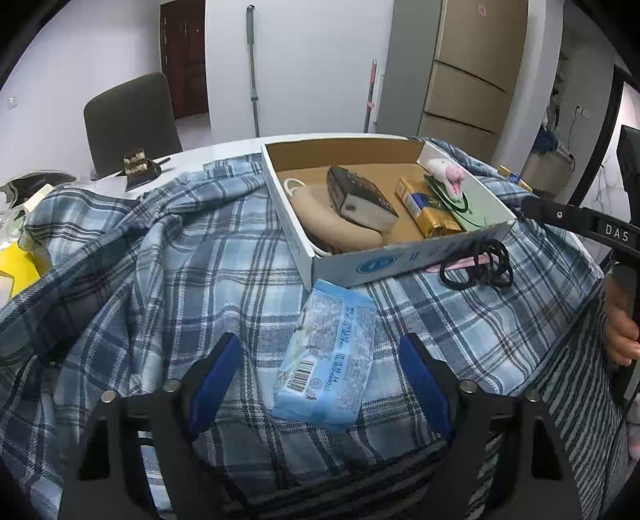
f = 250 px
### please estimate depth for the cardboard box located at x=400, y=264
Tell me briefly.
Looks like 17.7 cm.

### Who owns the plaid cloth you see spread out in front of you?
I can't tell from the photo.

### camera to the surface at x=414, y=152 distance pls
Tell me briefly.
Roughly 31.9 cm.

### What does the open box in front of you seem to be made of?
Cardboard.

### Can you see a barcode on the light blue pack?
Yes, there's one on it.

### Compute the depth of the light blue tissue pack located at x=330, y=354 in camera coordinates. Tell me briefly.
11.7 cm, roughly.

